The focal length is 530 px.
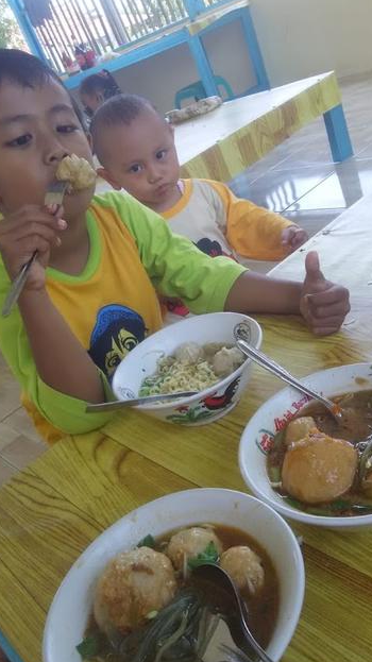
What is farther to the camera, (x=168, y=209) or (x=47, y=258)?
(x=168, y=209)

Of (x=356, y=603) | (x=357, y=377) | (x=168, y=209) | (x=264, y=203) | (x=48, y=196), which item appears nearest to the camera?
(x=356, y=603)

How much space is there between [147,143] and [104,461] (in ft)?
4.03

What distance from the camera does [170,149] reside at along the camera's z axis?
1.79 meters

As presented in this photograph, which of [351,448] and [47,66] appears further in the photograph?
[47,66]

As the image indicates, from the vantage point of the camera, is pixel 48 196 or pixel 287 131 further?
pixel 287 131

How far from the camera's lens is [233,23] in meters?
5.91

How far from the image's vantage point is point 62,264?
1193 mm

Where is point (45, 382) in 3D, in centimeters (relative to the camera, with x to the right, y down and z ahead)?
(-26, 9, 98)

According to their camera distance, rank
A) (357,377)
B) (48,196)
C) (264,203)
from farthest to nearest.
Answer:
(264,203) → (48,196) → (357,377)

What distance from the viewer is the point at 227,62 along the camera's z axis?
6164 mm

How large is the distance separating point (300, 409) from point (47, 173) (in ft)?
2.12

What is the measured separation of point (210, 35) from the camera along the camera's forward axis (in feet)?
19.9

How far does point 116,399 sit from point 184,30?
5291 mm

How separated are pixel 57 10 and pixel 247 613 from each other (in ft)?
24.3

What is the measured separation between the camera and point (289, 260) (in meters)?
1.22

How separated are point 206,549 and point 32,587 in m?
0.25

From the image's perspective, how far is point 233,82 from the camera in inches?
246

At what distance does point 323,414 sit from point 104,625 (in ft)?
1.15

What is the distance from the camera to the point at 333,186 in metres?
3.38

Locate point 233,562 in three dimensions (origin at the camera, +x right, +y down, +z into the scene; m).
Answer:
(0.05, 0.22, 0.51)

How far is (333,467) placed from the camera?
560 mm

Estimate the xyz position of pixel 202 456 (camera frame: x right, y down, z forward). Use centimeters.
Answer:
(2, 17, 74)
